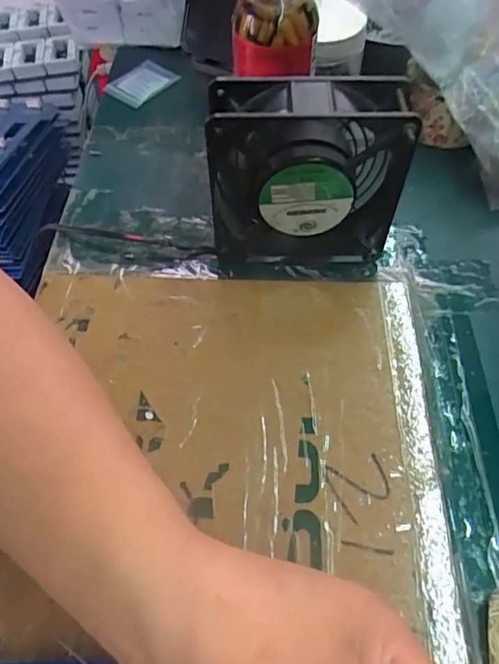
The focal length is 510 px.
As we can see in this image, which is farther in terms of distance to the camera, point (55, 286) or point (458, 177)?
point (458, 177)

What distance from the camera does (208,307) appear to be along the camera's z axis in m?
0.35

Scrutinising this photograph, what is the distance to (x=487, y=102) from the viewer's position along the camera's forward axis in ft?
1.25

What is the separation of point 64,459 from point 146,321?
145 millimetres

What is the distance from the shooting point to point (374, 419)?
304mm

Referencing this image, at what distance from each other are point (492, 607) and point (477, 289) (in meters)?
0.20

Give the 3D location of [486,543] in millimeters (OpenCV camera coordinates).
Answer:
(125, 111, 269)

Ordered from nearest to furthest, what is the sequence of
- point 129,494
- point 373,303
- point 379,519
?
1. point 129,494
2. point 379,519
3. point 373,303

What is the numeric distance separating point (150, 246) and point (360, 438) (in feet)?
0.66

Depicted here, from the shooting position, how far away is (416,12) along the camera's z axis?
42.6 centimetres

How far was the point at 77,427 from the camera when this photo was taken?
22.9 cm

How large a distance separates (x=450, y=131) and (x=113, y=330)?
31.8 cm

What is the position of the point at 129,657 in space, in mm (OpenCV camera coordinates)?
(-42, 116, 181)

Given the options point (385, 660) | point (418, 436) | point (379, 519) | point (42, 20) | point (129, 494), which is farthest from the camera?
point (42, 20)

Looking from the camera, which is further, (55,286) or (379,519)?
(55,286)

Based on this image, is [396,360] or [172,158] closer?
[396,360]

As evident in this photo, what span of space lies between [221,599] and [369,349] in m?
0.20

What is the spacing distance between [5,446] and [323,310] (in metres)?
0.21

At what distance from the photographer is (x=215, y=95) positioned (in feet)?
1.01

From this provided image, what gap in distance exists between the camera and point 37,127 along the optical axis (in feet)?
1.92

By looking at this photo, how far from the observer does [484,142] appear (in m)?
0.39

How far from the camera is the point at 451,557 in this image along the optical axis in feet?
0.86

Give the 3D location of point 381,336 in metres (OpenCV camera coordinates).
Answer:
(0.086, 0.003, 0.332)
